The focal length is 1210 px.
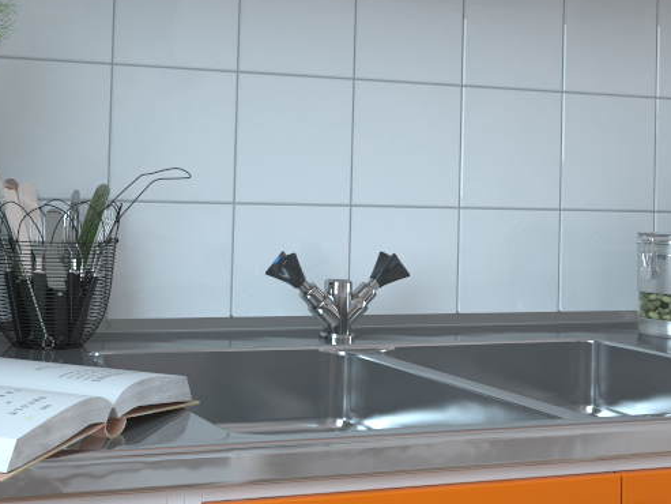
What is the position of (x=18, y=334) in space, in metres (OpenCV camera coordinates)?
(-0.38, 0.10, 1.42)

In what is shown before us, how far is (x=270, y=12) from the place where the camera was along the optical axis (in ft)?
5.61

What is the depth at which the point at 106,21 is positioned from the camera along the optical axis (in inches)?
62.8

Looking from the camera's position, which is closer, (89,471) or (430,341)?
(89,471)

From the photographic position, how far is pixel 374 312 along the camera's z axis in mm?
1821

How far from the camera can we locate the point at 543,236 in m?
1.95

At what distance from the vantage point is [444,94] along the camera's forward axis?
185 centimetres

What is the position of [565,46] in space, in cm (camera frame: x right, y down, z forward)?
(36, -33, 195)

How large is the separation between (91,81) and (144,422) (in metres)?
0.68

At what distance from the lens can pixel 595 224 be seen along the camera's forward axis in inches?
78.8

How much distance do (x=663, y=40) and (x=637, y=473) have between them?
1.05m

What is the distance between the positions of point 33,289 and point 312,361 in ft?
1.22

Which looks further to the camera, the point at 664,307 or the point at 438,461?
the point at 664,307

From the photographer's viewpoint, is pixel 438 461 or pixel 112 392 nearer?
pixel 112 392

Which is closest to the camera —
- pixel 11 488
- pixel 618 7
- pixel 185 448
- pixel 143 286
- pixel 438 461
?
pixel 11 488

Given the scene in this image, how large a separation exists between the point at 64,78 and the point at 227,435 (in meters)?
0.72

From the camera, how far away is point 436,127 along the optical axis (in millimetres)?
1850

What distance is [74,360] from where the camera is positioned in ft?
4.49

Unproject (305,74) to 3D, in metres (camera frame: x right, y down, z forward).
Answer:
(-0.04, -0.26, 1.74)

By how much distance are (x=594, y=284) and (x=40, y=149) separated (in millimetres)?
931

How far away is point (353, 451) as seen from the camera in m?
1.04

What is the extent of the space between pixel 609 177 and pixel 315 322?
571 mm

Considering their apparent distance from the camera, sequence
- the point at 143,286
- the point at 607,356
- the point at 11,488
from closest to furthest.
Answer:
the point at 11,488, the point at 143,286, the point at 607,356
